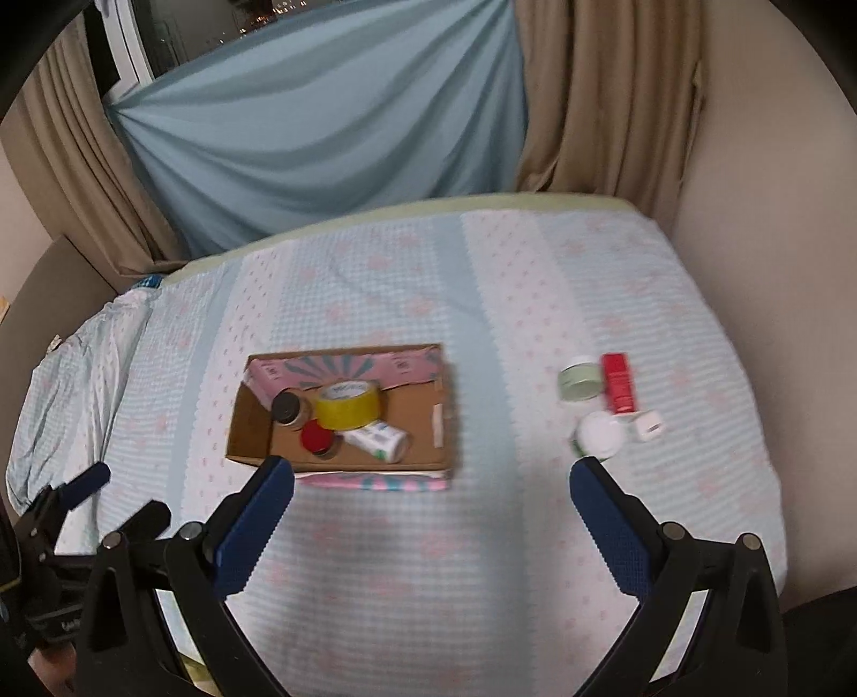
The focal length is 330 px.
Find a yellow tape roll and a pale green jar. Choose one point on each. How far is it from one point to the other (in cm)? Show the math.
Yellow tape roll: pixel (348, 408), depth ~ 44.1 cm
Pale green jar: pixel (580, 379), depth ~ 42.9 cm
Difference across the image ~ 32.2 cm
Depth difference = 44.1 - 42.9 = 1.2 cm
Straight-line distance = sqrt(difference across the image**2 + depth difference**2) = sqrt(32.2**2 + 1.2**2) = 32.2 cm
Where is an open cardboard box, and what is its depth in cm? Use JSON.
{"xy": [249, 429], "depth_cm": 44.4}
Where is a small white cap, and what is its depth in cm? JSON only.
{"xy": [649, 425], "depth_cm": 42.3}
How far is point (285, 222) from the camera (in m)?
0.96
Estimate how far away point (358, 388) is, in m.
0.47
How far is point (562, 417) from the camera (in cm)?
46.6
